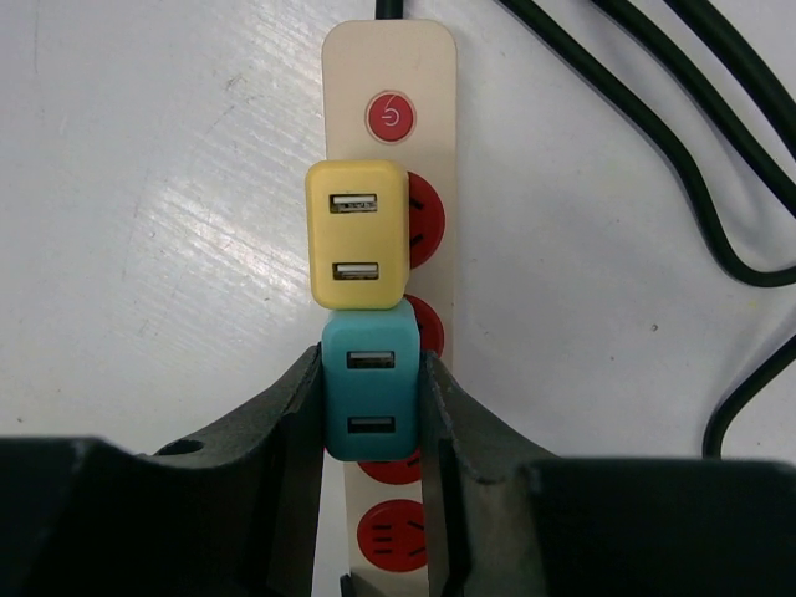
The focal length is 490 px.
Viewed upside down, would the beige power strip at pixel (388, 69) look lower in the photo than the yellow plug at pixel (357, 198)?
yes
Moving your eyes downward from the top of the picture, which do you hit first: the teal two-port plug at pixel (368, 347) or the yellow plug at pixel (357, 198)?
the yellow plug
